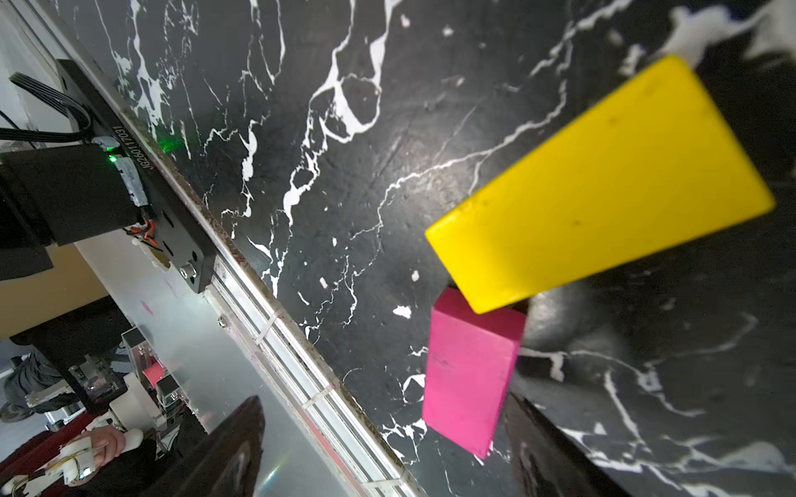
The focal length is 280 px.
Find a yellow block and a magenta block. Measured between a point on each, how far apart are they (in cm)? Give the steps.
Yellow block: at (645, 177), depth ≈ 5.4 cm
Magenta block: at (474, 342), depth ≈ 9.2 cm
Difference across the image ≈ 4.7 cm
Depth difference = 9.2 - 5.4 = 3.8 cm
Distance = √(difference across the image² + depth difference²) = √(4.7² + 3.8²) = 6.0 cm
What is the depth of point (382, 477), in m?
0.202
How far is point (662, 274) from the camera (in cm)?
7.0
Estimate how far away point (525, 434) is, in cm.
9.0
